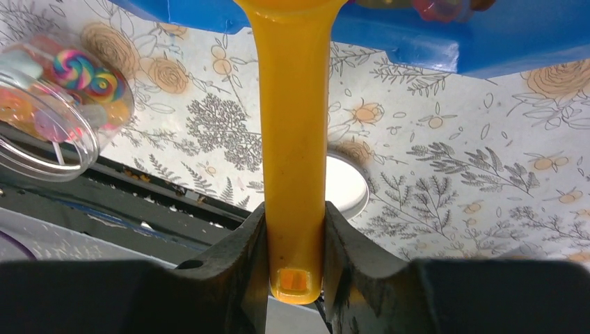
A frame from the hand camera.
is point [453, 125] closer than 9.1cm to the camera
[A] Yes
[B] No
[B]
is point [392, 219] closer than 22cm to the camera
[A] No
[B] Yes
[A]
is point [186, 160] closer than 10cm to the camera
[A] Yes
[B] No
[B]
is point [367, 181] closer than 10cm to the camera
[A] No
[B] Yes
[A]
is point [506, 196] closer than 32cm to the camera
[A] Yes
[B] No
[A]
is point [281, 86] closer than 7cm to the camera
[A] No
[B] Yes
[A]
